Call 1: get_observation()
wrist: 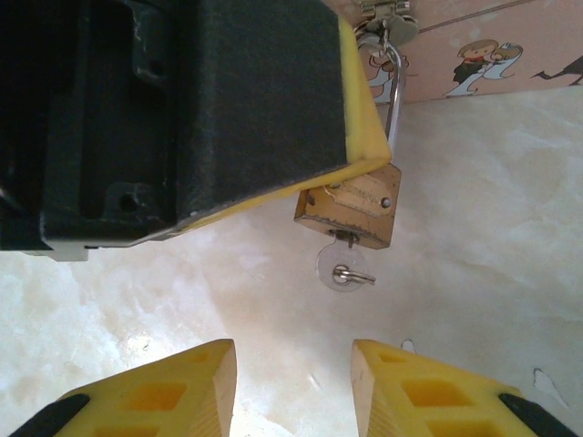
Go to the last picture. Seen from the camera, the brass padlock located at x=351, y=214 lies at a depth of 0.100 m.
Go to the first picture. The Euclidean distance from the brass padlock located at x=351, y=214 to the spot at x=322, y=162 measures 0.030 m.
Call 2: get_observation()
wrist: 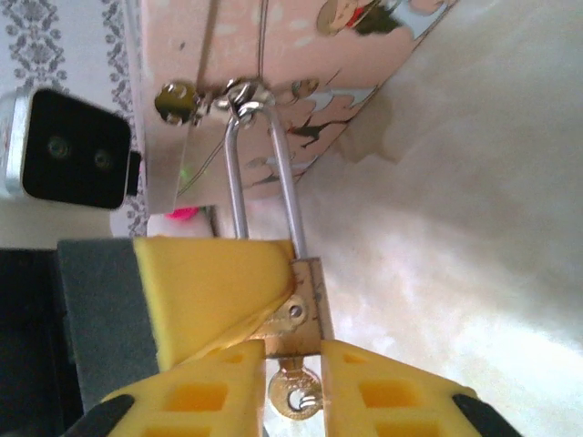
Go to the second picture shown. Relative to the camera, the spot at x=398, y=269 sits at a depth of 0.141 m.
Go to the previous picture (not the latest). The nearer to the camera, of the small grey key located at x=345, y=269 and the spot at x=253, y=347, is the small grey key located at x=345, y=269.
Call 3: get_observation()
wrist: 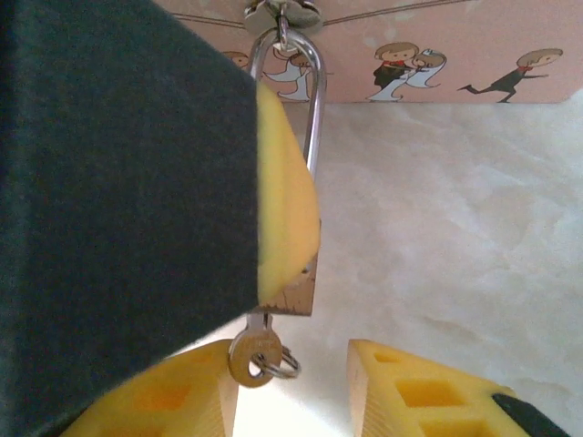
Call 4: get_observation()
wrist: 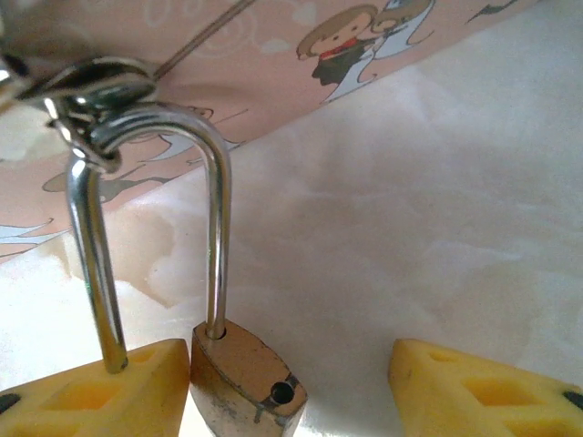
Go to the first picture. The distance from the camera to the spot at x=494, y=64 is 0.145 m.
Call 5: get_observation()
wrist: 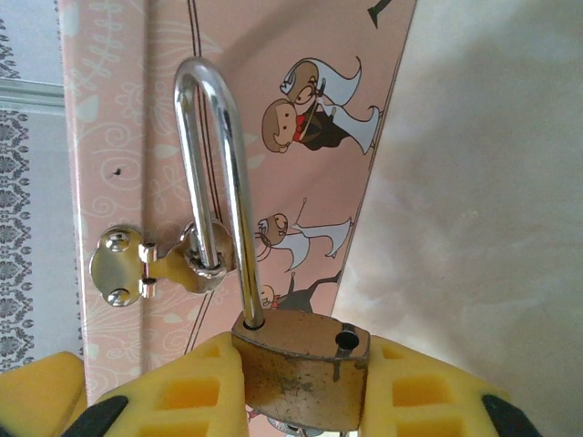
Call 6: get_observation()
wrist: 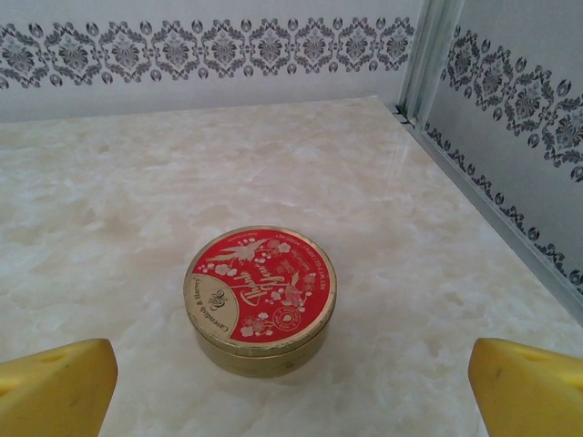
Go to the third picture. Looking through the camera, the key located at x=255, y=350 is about 0.085 m away.
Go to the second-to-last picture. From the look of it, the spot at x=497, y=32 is 0.081 m from the camera.
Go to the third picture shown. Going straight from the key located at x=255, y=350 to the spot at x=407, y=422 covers 0.039 m.
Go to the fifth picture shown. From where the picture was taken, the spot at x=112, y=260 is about 0.092 m away.
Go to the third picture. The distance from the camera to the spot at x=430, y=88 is 0.142 m.
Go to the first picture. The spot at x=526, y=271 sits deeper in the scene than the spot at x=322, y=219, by 0.054 m.
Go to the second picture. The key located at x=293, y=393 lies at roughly 0.095 m from the camera.
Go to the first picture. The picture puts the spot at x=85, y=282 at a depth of 0.189 m.
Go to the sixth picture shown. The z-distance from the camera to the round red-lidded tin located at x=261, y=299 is 0.221 m.
